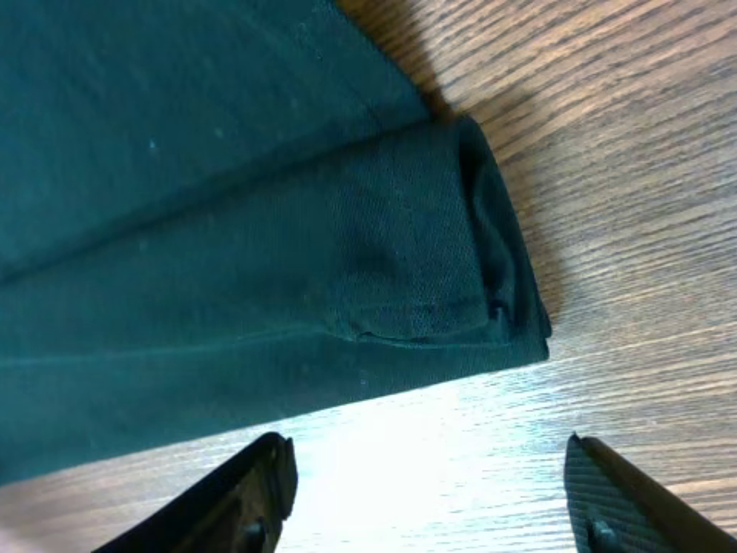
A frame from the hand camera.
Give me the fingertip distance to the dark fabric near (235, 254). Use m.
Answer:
0.108 m
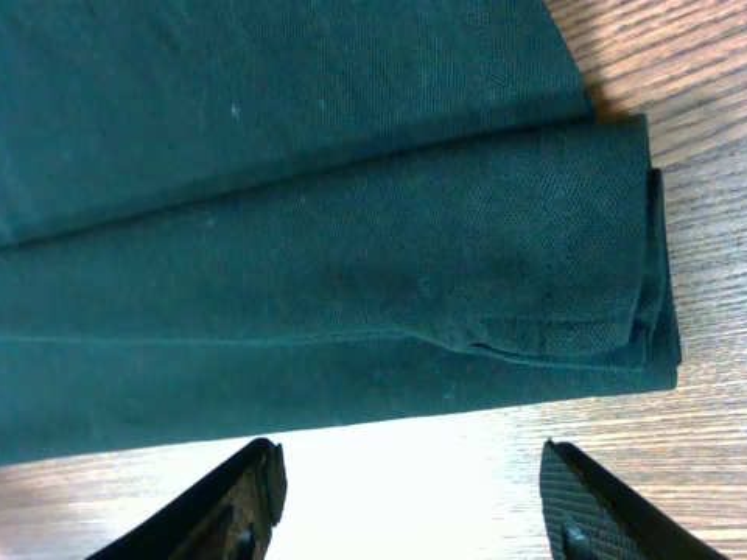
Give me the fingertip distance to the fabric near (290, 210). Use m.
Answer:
0.084 m
